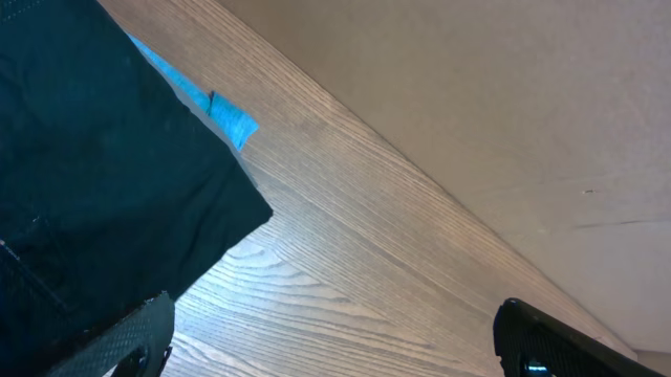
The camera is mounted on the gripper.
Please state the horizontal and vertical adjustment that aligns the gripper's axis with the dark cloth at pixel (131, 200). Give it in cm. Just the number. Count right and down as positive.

(-16.5, 5.6)

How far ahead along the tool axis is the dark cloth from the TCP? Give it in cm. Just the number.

17.0

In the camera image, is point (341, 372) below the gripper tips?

yes

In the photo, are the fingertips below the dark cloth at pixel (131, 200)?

yes

